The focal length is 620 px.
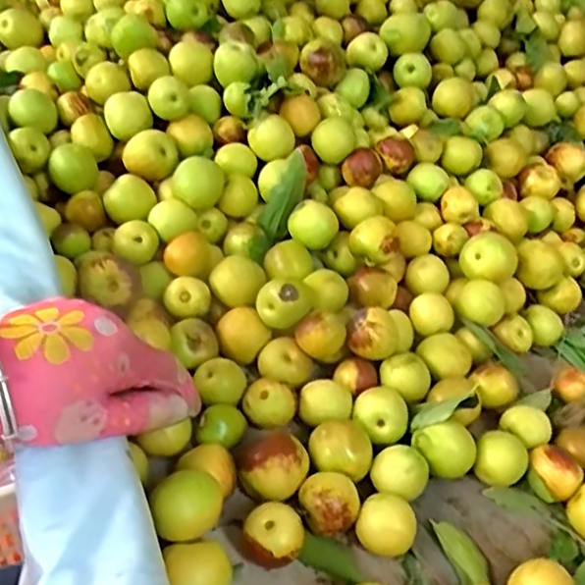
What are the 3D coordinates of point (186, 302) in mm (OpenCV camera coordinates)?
(-76, 7, 444)

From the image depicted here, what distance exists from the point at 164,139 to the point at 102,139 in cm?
6.3

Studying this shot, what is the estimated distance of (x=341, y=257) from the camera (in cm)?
49.7

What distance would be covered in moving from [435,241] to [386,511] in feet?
0.764

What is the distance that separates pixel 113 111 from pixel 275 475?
12.56 inches

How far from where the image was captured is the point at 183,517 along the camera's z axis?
1.069 feet

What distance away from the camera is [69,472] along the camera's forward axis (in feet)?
0.957

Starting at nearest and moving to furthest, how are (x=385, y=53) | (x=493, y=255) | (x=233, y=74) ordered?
(x=493, y=255) → (x=233, y=74) → (x=385, y=53)

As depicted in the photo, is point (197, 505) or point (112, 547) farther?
point (197, 505)

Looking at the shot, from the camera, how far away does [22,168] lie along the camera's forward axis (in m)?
0.496

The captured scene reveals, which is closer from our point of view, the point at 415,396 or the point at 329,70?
the point at 415,396

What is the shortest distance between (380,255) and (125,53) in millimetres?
279

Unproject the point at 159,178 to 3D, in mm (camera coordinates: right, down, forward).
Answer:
(-109, -94, 513)

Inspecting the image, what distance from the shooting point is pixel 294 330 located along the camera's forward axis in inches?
17.20

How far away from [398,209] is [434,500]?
0.232m

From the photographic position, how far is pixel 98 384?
292 mm

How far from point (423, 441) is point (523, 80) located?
457mm

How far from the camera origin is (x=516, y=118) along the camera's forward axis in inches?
23.49

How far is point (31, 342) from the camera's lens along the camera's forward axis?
0.962ft

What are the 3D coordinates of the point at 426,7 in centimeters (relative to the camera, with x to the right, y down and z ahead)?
(14.0, -29.8, 65.1)

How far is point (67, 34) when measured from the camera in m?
0.597

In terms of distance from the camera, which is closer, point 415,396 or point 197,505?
point 197,505

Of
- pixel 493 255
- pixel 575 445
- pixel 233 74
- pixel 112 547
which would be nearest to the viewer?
pixel 112 547
